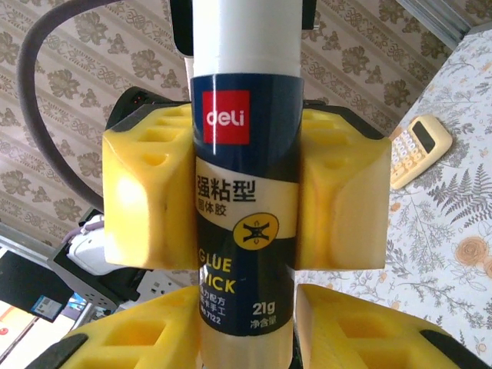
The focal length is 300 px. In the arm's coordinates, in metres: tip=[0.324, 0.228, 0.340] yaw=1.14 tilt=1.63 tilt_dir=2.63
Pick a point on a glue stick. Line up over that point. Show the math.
Glue stick: pixel (244, 192)
Going straight down, the gripper lands: below the image
Gap right in the image ≈ 0.034 m
Gap up in the image ≈ -0.019 m (as if seen from straight overhead; perspective puts the point's pixel above the landing spot)
Image right, in the arm's axes = (cos(yaw), sin(yaw)) = (cos(1.14), sin(1.14)) = (0.418, 0.909)
Image up, in the arm's axes = (-sin(yaw), cos(yaw)) = (-0.909, 0.418)
Move = gap right * image right + gap up * image up = 0.034 * (0.418, 0.909) + (-0.019) * (-0.909, 0.418) = (0.031, 0.023) m
New position = tip + move = (0.324, 0.228) + (0.031, 0.023) = (0.355, 0.251) m
Length of the move = sqrt(0.031^2 + 0.023^2) = 0.039 m
Lined up already (within 0.02 m)? 0.039 >= 0.02, so no
